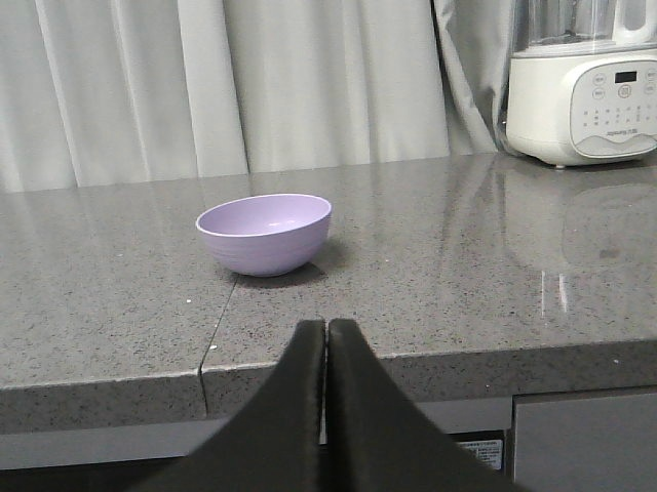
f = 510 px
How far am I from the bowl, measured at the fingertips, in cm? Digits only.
32.9
